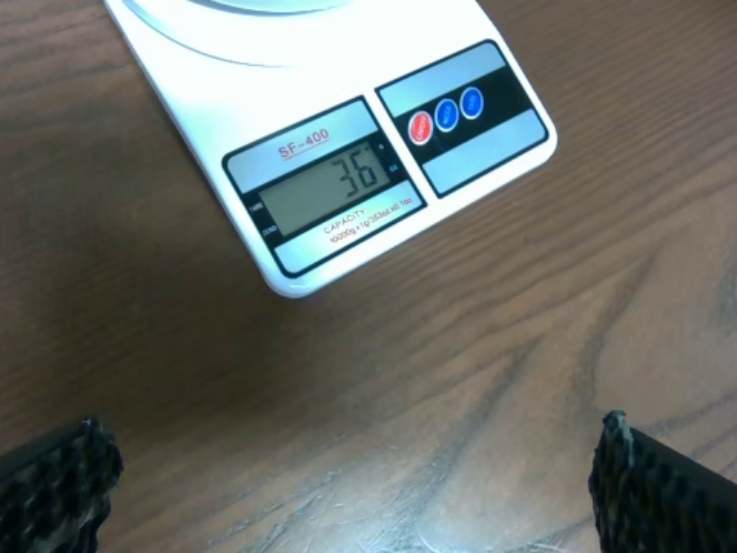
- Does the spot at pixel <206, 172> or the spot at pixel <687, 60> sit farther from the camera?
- The spot at pixel <687, 60>
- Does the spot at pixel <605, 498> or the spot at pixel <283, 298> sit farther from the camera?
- The spot at pixel <283, 298>
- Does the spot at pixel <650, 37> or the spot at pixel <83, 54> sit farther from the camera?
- The spot at pixel <650, 37>
